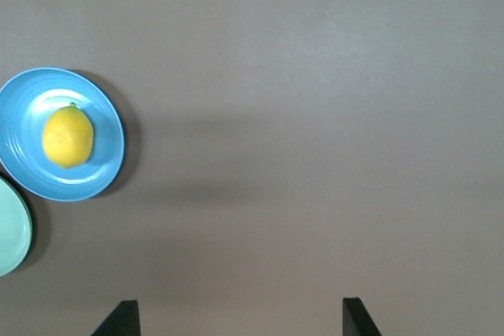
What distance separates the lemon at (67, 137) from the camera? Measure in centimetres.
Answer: about 46.4 cm
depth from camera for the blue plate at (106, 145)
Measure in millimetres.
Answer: about 517 mm
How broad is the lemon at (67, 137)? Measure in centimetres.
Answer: about 7.6 cm
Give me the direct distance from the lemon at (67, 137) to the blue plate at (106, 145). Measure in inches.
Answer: about 2.4 in
